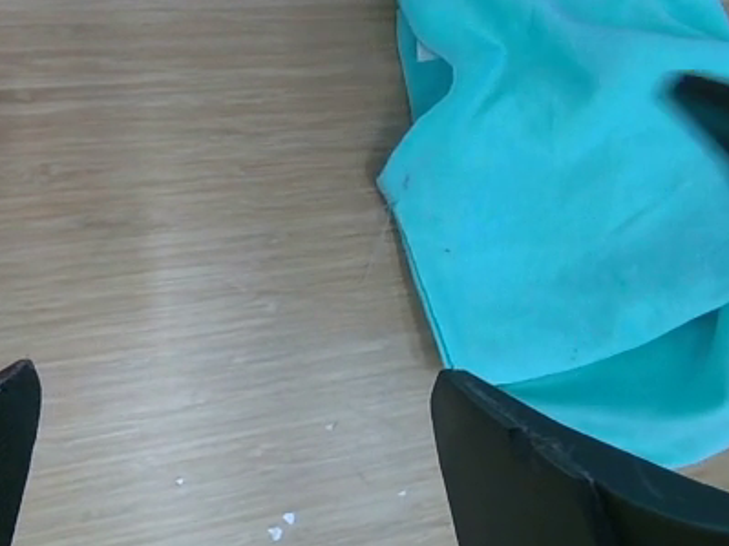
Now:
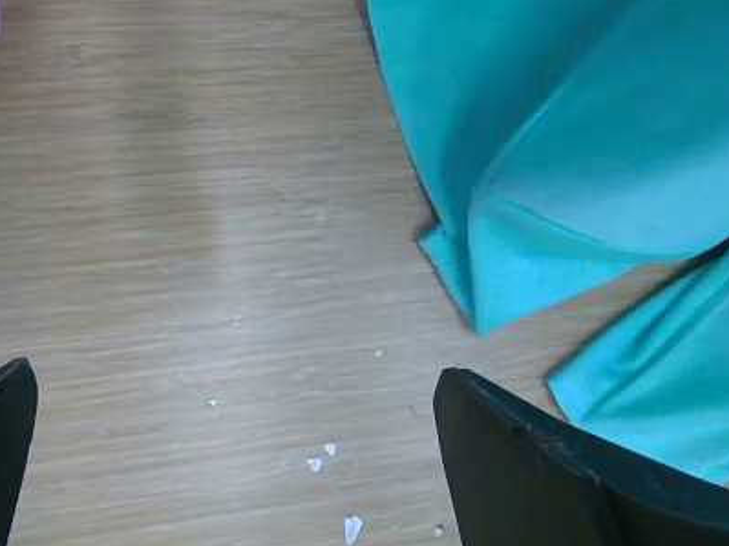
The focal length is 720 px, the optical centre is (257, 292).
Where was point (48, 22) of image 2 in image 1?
[21, 144]
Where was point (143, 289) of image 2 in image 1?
[112, 380]
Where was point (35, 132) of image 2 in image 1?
[10, 242]
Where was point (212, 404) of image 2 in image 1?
[180, 483]
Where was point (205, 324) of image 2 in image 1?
[170, 409]
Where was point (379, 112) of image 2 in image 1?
[319, 211]
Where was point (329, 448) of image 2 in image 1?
[288, 517]
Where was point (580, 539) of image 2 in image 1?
on the gripper
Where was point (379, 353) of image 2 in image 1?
[329, 426]
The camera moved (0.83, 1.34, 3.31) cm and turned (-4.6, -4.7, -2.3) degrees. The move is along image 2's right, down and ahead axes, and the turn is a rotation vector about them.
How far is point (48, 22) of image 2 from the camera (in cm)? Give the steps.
In image 1: (21, 144)
Lens distortion: small
With the camera's turn undone = (21, 144) rotated by (4.6, 4.7, 2.3) degrees = (88, 79)
Parallax in y = 79 - 22 = 57 px
Pixels from centre = 79 - 292 = -213 px
Depth = (focal length * move down - pixels from centre * move ahead) / parallax = (720 * 1.34 - (-213) * 3.31) / 57 = (964.8 - (-705.03)) / 57 = 1669.83 / 57 = 29.3 cm
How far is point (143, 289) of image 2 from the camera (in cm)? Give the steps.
In image 1: (112, 380)
Lens distortion: small
With the camera's turn undone = (112, 380) rotated by (4.6, 4.7, 2.3) degrees = (171, 316)
Parallax in x = 171 - 143 = 28 px
Pixels from centre = 171 - 257 = -86 px
Depth = (focal length * move right - pixels from centre * move ahead) / parallax = (720 * 0.83 - (-86) * 3.31) / 28 = (597.6 - (-284.66)) / 28 = 882.26 / 28 = 31.5 cm
